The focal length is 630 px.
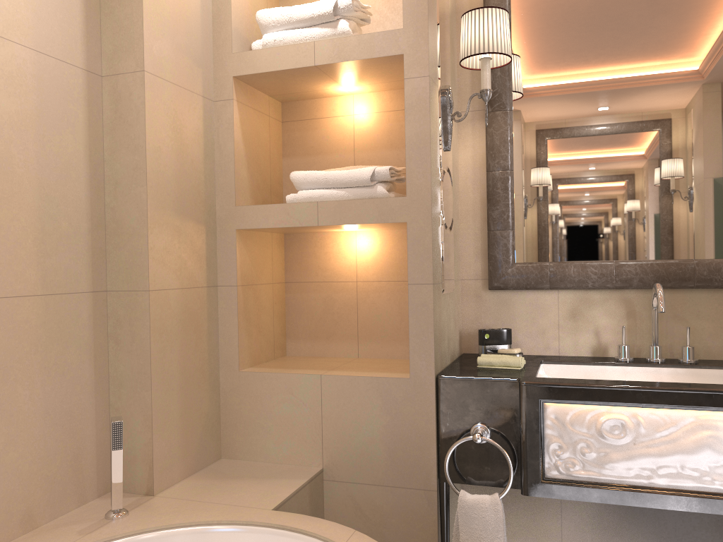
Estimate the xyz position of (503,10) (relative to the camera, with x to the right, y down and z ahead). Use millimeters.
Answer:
(464, -851, 2042)

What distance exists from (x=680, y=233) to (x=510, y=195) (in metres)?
0.58

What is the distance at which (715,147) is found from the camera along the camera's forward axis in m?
2.10

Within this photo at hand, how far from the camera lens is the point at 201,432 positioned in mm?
2065

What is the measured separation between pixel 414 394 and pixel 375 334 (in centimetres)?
47

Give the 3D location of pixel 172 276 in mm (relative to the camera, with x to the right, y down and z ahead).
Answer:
(-582, 16, 1930)

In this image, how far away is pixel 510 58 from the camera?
2.06m

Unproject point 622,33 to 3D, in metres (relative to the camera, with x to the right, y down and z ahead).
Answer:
(0.91, -0.83, 2.18)

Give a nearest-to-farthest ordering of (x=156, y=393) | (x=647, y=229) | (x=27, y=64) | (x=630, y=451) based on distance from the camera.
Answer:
1. (x=27, y=64)
2. (x=630, y=451)
3. (x=156, y=393)
4. (x=647, y=229)

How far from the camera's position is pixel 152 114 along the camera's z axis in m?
1.85

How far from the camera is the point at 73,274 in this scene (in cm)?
175

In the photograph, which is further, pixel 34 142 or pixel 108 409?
pixel 108 409

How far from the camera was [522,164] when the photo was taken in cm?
230

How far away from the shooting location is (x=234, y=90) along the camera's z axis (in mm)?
2149

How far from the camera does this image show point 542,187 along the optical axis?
89.7 inches

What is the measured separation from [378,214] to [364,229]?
333 millimetres

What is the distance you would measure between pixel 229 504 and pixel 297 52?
4.65ft

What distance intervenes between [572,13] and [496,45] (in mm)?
432

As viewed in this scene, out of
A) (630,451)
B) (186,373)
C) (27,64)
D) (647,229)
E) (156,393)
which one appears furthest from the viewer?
(647,229)

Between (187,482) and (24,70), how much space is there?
126 cm

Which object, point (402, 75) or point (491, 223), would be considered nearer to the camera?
point (402, 75)

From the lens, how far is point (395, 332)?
2358 millimetres

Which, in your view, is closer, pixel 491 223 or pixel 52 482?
pixel 52 482
